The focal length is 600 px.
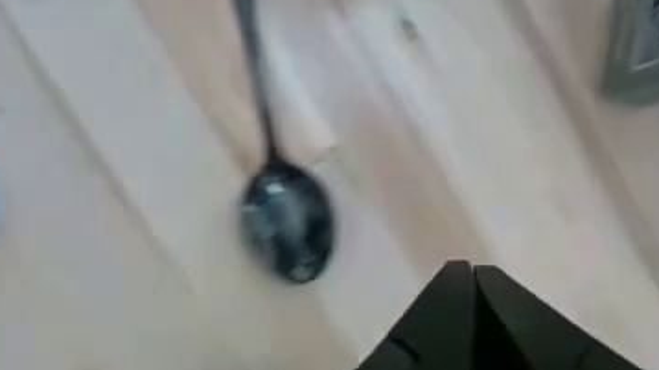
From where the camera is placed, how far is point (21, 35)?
25.6 centimetres

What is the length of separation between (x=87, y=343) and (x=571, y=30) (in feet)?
0.89

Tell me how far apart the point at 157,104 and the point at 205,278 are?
7.7 centimetres

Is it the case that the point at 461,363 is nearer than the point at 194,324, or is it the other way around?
the point at 461,363

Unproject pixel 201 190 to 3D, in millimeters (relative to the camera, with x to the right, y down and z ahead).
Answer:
(-53, 2, 266)

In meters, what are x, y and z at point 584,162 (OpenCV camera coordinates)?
(0.134, -0.012, 0.299)

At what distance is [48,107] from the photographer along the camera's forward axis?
25.7 cm

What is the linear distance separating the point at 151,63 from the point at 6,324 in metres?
0.12

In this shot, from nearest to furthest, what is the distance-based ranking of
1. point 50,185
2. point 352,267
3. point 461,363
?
point 461,363 → point 50,185 → point 352,267

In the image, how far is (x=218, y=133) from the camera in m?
0.27

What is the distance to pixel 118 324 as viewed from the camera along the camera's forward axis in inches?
10.18

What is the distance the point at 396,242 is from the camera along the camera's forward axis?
28.0 centimetres

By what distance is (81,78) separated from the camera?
0.26 metres

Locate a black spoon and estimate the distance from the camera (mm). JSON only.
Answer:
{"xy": [265, 129], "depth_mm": 271}

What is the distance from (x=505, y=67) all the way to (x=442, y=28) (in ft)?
0.12

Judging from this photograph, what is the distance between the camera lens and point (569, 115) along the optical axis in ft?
0.98

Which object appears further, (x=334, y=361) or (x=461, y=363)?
(x=334, y=361)

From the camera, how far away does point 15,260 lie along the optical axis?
253 millimetres
